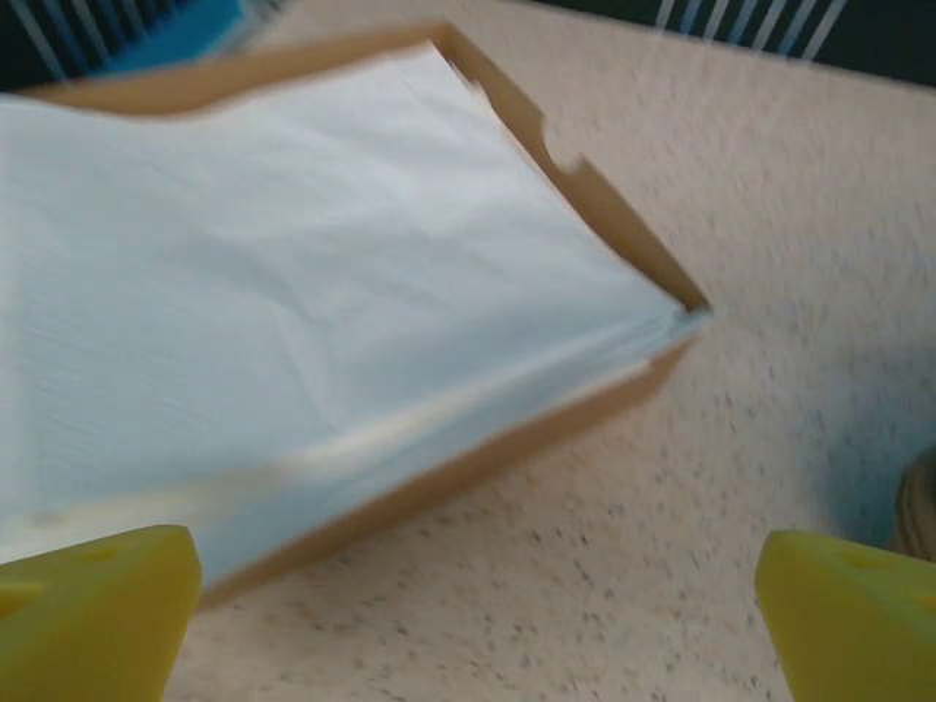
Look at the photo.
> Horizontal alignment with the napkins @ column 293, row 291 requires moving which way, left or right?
Looks like left.
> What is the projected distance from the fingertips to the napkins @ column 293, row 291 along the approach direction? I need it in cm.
The napkins @ column 293, row 291: 11.1 cm.
